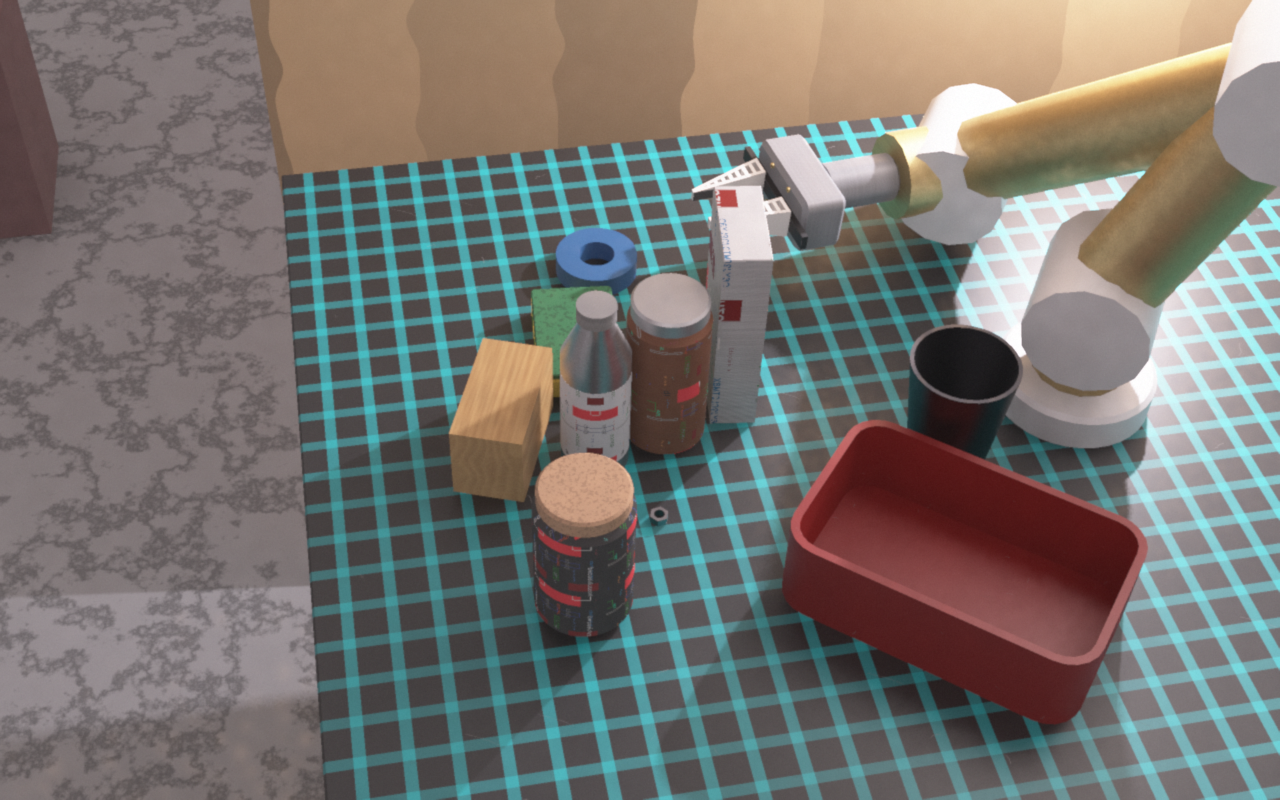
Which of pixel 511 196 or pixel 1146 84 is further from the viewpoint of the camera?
pixel 511 196

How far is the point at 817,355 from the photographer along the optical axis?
1375mm

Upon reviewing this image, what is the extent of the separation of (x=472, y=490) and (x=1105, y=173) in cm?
54.6

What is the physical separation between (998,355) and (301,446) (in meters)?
0.548

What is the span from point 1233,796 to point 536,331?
0.635 m

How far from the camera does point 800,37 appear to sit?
66.57 inches

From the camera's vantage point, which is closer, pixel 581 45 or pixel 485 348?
pixel 485 348

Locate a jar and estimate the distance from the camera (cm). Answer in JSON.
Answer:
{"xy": [669, 362], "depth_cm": 121.1}

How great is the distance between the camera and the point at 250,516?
2257 mm

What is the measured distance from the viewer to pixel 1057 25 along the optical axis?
174.5 cm

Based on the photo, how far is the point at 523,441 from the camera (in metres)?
1.210

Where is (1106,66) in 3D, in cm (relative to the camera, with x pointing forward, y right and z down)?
(179.8, 51.6, -36.9)

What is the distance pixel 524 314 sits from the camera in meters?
1.401

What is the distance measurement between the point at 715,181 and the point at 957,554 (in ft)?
1.264

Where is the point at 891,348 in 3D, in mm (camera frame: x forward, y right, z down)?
(1384, 214, -44)

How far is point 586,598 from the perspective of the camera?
3.696 feet

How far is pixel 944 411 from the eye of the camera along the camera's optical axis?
1201 millimetres

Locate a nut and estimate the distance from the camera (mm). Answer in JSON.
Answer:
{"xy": [659, 520], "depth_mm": 1235}

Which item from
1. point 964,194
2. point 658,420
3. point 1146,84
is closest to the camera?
point 1146,84
